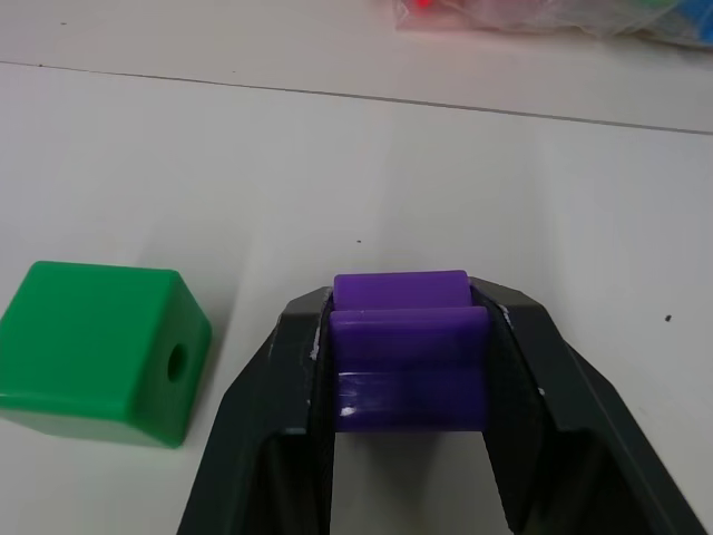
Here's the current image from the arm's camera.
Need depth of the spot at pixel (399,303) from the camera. 8.8 cm
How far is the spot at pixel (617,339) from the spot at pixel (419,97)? 10.7 cm
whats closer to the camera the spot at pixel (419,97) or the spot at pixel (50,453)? the spot at pixel (50,453)
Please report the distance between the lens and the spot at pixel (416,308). 7.9 cm
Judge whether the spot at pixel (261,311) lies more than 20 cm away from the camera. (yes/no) no
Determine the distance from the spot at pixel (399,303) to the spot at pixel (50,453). 7.9 cm
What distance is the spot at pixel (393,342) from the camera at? 7.7 cm
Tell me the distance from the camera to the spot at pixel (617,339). 10.9 cm
